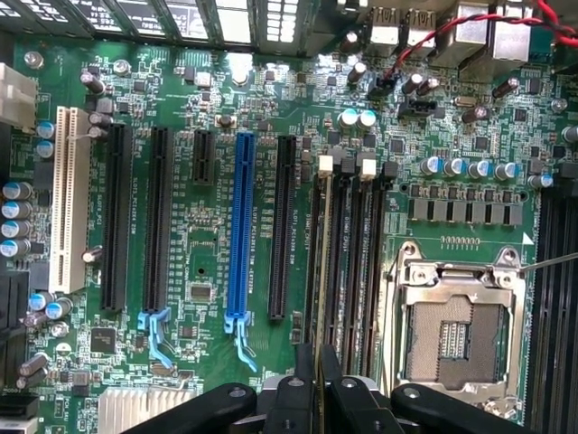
The 3D distance between the ram located at (x=321, y=271) and the empty CPU socket located at (x=452, y=334) comes to 80mm.
The distance separating the spot at (x=240, y=318) and the spot at (x=327, y=275) is roughly 49mm.
The distance separating the spot at (x=178, y=293) and the motherboard located at (x=299, y=271) is roughly 63mm.
Looking through the camera, the ram located at (x=321, y=271) is about 182mm away.
